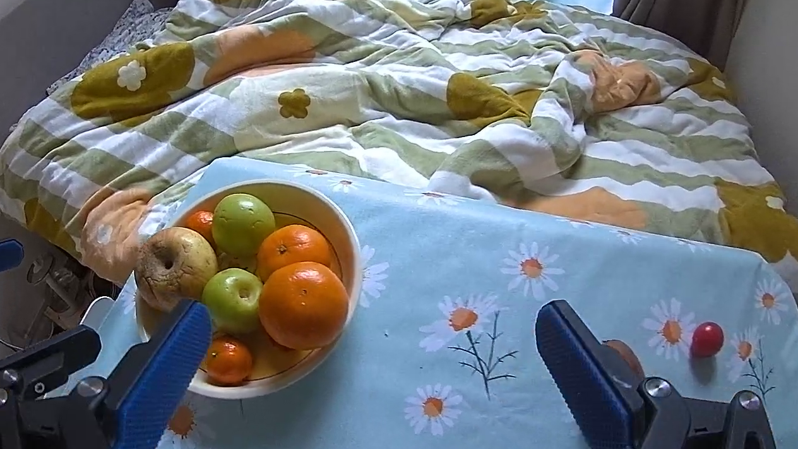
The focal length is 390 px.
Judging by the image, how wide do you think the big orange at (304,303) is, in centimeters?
5.6
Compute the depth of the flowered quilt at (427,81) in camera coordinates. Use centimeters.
71.6
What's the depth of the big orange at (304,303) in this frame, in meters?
0.226
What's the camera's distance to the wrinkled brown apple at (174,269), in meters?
0.269
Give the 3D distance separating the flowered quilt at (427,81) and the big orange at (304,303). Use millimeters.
585
